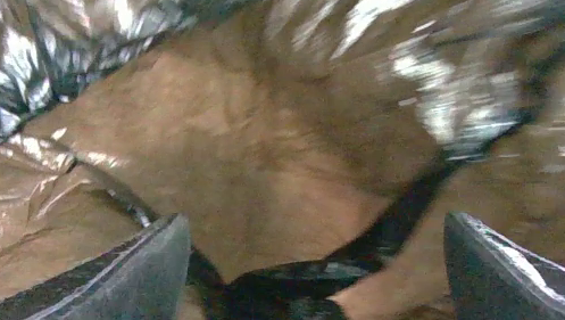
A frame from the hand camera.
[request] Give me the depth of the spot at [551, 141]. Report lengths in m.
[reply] 0.122
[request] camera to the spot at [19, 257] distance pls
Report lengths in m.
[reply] 0.184
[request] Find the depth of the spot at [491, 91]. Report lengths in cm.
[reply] 12.3
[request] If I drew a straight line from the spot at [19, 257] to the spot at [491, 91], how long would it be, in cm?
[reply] 16.9
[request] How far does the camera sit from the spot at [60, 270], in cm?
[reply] 18.6
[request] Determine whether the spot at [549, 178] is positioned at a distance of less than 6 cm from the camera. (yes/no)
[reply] No
